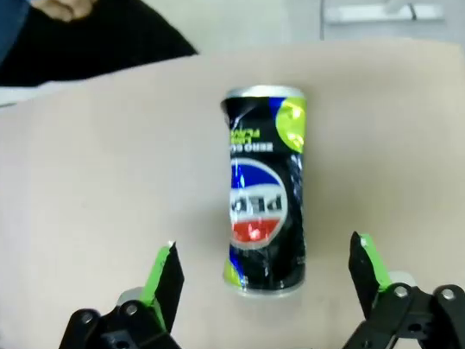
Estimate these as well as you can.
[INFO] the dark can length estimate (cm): 10.9
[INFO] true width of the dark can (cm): 3.8
